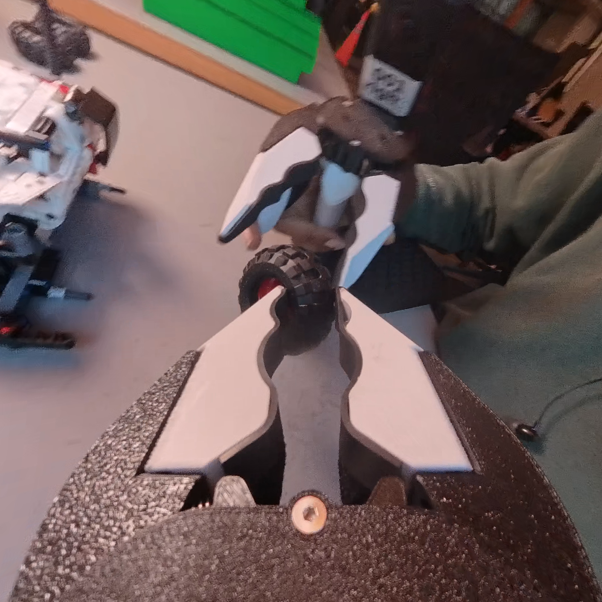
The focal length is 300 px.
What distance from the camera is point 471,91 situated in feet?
3.949

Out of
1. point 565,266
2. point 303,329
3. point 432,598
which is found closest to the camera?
point 432,598

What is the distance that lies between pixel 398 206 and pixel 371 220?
2.6cm

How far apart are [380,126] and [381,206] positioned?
74 mm

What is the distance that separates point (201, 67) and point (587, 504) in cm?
70.2

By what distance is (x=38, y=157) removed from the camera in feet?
0.589

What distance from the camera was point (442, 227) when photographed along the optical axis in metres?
0.362

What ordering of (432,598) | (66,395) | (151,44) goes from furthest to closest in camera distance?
(151,44), (66,395), (432,598)

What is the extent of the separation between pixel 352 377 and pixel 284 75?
0.684 m

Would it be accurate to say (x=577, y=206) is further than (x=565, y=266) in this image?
Yes

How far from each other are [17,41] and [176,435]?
1.684ft

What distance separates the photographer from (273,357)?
10.2 centimetres

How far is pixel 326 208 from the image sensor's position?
0.256 meters

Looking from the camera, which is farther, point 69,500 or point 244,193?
point 244,193

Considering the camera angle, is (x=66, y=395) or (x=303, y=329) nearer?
(x=303, y=329)

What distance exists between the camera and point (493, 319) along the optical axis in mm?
264

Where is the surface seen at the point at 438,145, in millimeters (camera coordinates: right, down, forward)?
(587, -652, 1305)

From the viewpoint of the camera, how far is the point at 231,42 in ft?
1.878

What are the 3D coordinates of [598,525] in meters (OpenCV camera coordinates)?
(0.174, 0.131, 0.158)

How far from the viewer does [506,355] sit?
23.7cm

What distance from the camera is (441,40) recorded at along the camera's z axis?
180mm

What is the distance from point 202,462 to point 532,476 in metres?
0.068

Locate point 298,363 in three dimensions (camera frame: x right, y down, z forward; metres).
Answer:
(-0.001, 0.051, 0.242)
